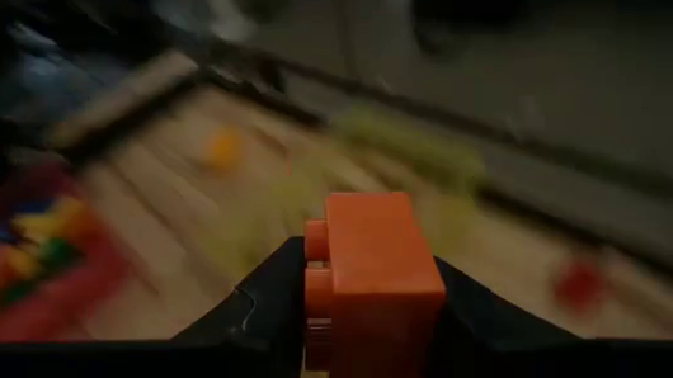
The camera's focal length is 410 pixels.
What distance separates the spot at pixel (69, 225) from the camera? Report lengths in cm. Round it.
approx. 48 cm
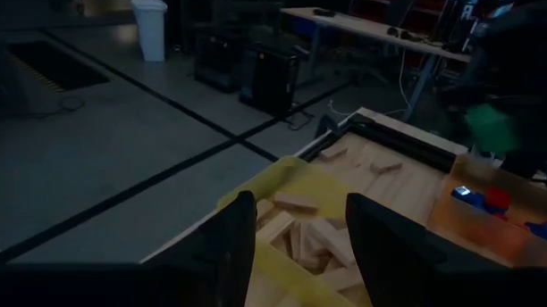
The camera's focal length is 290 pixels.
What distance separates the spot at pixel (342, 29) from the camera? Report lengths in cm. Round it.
approx. 266 cm
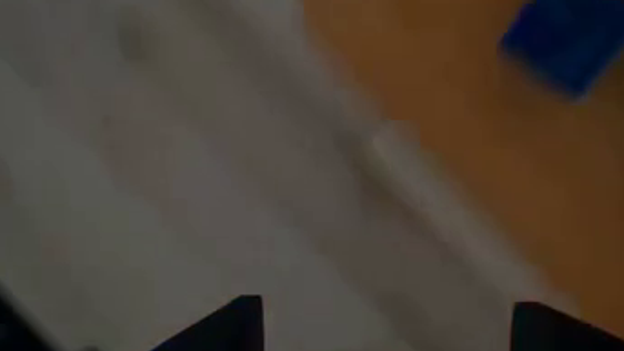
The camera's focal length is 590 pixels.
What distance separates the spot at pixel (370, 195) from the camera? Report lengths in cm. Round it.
approx. 24 cm
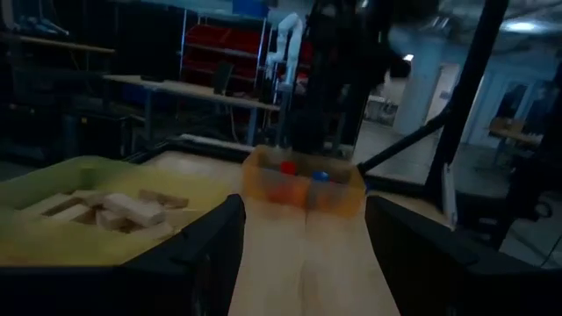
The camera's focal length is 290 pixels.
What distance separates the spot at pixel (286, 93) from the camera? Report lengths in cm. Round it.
approx. 273 cm
